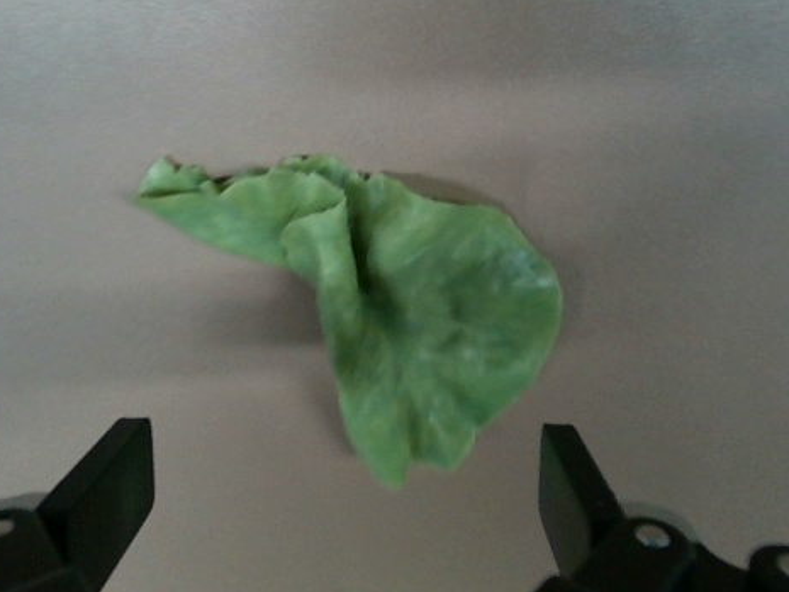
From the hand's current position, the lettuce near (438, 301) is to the right.
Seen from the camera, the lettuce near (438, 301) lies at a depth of 9 inches.
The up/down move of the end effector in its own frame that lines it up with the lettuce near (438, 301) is 1 inch up.
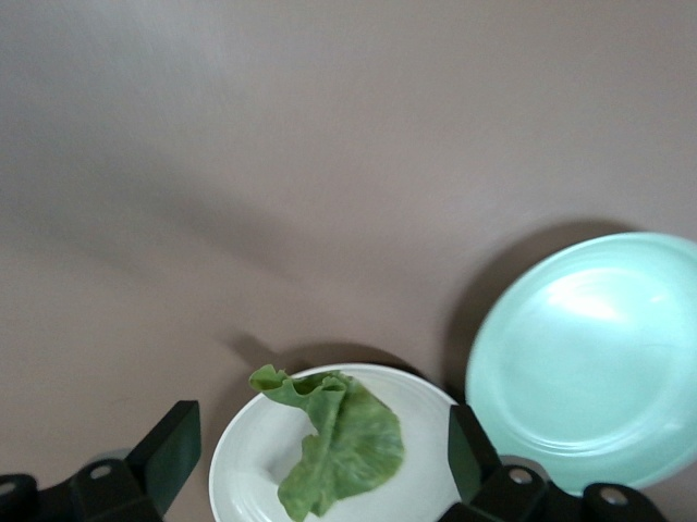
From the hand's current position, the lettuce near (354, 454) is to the right.
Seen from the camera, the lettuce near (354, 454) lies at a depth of 12 inches.
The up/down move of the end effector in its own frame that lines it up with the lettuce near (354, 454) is 4 inches down.
